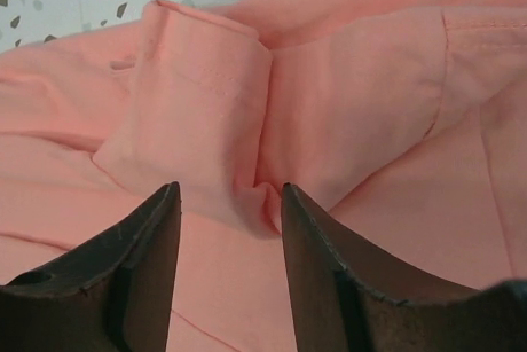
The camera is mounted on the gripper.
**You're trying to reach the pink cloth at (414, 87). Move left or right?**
right

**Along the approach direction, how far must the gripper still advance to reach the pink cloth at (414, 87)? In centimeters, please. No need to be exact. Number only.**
3

